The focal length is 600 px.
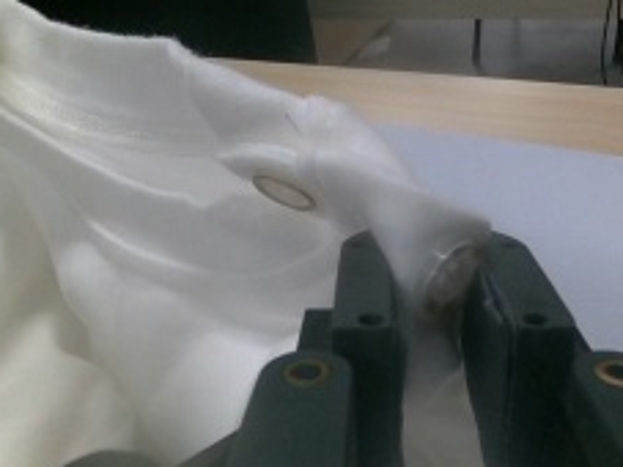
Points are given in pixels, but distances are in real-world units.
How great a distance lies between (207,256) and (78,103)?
5.7 centimetres

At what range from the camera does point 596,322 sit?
22.4 cm

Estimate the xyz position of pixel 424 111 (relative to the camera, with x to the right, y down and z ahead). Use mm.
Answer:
(81, -87, 420)

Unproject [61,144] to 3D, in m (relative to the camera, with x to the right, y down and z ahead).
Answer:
(-0.069, -0.025, 0.174)

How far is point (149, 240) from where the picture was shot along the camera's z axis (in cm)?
17.1

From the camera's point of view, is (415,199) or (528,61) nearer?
(415,199)

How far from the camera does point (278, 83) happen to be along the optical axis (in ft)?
1.698

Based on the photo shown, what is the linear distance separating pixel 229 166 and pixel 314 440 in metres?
0.104

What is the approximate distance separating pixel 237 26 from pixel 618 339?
1095mm

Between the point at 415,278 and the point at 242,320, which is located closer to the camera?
the point at 415,278

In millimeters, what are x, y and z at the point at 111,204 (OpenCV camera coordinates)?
(-55, -8, 172)

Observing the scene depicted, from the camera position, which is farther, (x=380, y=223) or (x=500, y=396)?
(x=380, y=223)

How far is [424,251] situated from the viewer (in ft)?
0.322

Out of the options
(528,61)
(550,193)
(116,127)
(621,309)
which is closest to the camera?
(116,127)

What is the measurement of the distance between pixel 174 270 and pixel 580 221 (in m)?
0.191

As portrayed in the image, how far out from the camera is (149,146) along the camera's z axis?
170 mm

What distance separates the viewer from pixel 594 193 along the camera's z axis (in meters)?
0.278

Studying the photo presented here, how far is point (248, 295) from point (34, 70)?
8.9cm

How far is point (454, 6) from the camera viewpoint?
143.7 centimetres

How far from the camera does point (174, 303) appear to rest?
0.171 metres

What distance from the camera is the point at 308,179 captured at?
0.135 m

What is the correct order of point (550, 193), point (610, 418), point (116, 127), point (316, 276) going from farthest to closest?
point (550, 193) > point (116, 127) > point (316, 276) > point (610, 418)

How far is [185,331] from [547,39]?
184.5 cm
